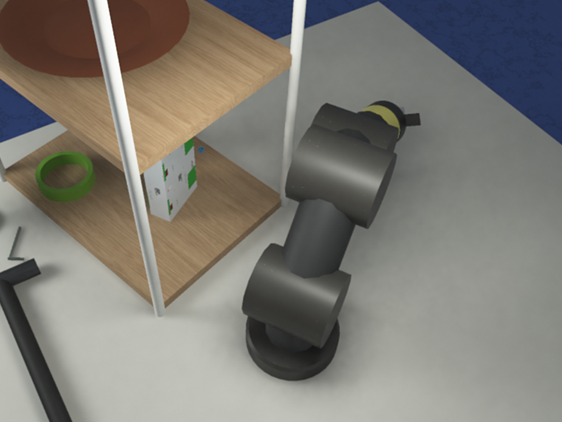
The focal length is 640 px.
The range from the camera to the hex key located at <13, 247> is 39 inches.
By my estimate, the plate located at <69, 35> is 32 inches from the camera.
Between the spot at pixel <63, 415> and the spot at pixel <204, 224>, the greater distance from the camera belongs to the spot at pixel <204, 224>.
A straight line from the hex key located at <13, 247> to the plate located at <69, 35> would be 14 inches long.
The range from the camera to the spot at pixel <238, 241> is 40 inches.
For the spot at pixel <71, 157> versus the spot at pixel <17, 124>, closer to the camera is the spot at pixel <71, 157>.
In camera coordinates, the spot at pixel <205, 242> has a depth of 39 inches.
